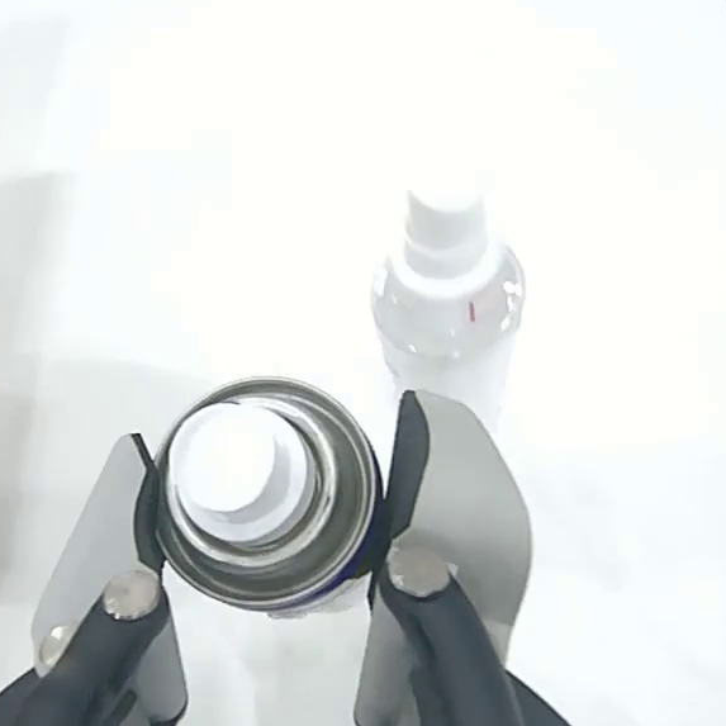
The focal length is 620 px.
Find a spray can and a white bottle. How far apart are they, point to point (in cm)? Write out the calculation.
Spray can: at (270, 475), depth ≈ 8.9 cm
White bottle: at (450, 289), depth ≈ 13.7 cm
Gap in the image plane ≈ 5.2 cm
Depth gap = 13.7 − 8.9 = 4.8 cm
Total distance = √(gap in the image plane² + depth gap²) = √(5.2² + 4.8²) = 7.1 cm
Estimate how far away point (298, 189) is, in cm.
28.6
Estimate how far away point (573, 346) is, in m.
0.237
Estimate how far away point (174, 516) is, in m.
0.095
